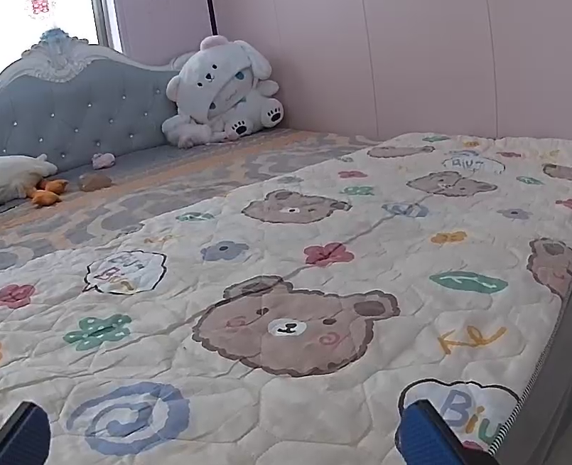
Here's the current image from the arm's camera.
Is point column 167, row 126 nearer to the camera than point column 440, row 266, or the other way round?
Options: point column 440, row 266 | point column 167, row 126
point column 440, row 266
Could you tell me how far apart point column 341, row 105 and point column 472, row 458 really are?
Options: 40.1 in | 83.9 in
83.9 in
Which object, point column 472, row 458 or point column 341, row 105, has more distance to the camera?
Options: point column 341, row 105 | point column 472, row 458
point column 341, row 105
